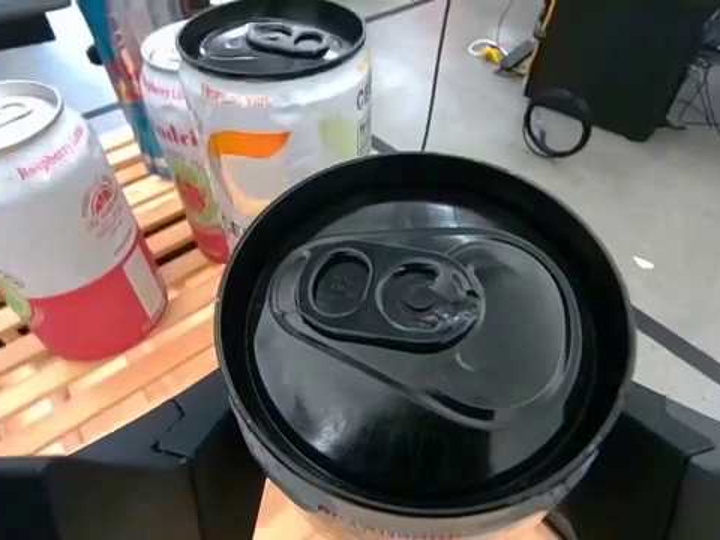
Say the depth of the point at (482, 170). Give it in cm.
It's 8.7 cm away.
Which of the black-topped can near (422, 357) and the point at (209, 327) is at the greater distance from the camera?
My answer is the point at (209, 327).
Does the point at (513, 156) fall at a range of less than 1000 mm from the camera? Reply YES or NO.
NO.
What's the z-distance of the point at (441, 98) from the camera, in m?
Approximately 2.385 m.
